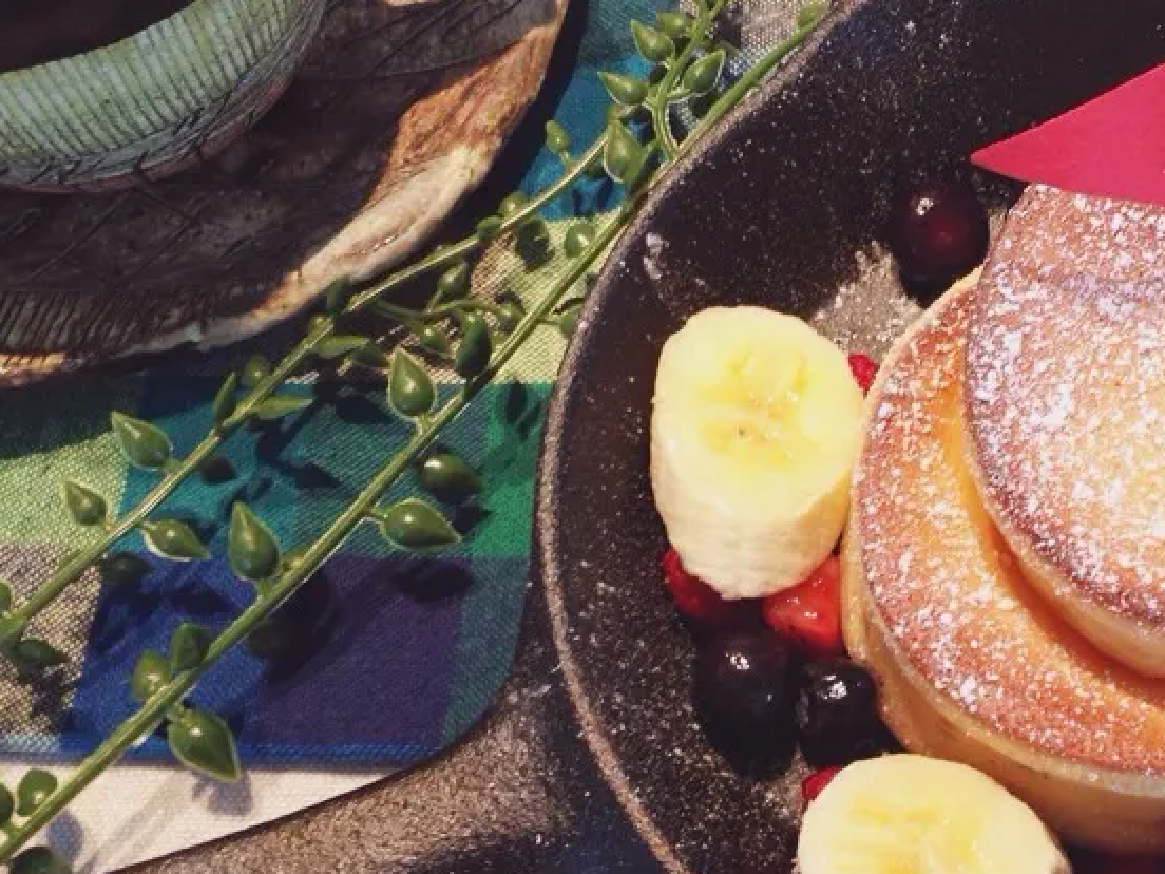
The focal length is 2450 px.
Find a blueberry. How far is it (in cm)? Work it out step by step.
Location: (748, 693)
Opposite edges: (739, 632), (756, 758)
Apparent size = √((756 - 739)² + (758 - 632)²) = 127 px
Physical size ≈ 1.7 cm
Depth = focal length · physical size / apparent size = 2450 · 1.7 / 127 = 32.8 cm
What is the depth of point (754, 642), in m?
0.331
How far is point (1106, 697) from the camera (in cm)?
31.3
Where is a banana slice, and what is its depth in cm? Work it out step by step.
Location: (754, 448)
Opposite edges: (752, 307), (754, 594)
Apparent size = √((754 - 752)² + (594 - 307)²) = 287 px
Physical size ≈ 4.0 cm
Depth = focal length · physical size / apparent size = 2450 · 4.0 / 287 = 34.1 cm
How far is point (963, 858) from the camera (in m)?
0.317
